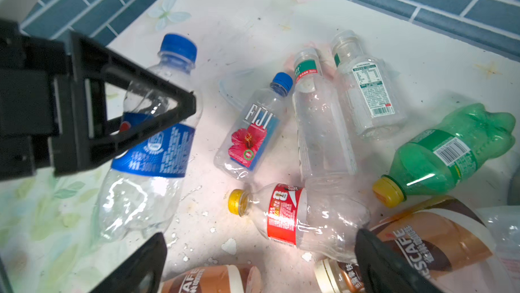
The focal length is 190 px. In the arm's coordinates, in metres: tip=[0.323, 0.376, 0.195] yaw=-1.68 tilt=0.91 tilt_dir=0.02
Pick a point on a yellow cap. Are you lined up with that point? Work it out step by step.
Yellow cap: at (389, 191)
Going straight down, the gripper lands at: (276, 233)
Offset right in the image ≈ 0.128 m
Offset up in the image ≈ 0.038 m
Image right, in the arm's axes = (cos(yaw), sin(yaw)) = (cos(-1.68), sin(-1.68)) = (-0.109, -0.994)
Image up, in the arm's axes = (-sin(yaw), cos(yaw)) = (0.994, -0.109)
Move = offset right × image right + offset up × image up = 0.128 × (-0.109, -0.994) + 0.038 × (0.994, -0.109) = (0.024, -0.131) m
Goal = tip + move = (0.323, 0.376) + (0.024, -0.131) = (0.347, 0.245) m
Distance to move = √(0.024² + (-0.131)²) = 0.133 m
Lined up (within 0.02 m)? 0.133 ≥ 0.02, so no
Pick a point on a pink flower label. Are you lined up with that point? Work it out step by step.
Pink flower label: at (252, 132)
Going straight down, the gripper lands at: (276, 233)
Offset right in the image ≈ -0.025 m
Offset up in the image ≈ 0.112 m
Image right, in the arm's axes = (cos(yaw), sin(yaw)) = (cos(-1.68), sin(-1.68)) = (-0.109, -0.994)
Image up, in the arm's axes = (-sin(yaw), cos(yaw)) = (0.994, -0.109)
Move = offset right × image right + offset up × image up = -0.025 × (-0.109, -0.994) + 0.112 × (0.994, -0.109) = (0.114, 0.013) m
Goal = tip + move = (0.323, 0.376) + (0.114, 0.013) = (0.437, 0.389) m
Distance to move = √(0.114² + 0.013²) = 0.115 m
Lined up (within 0.02 m)? 0.115 ≥ 0.02, so no
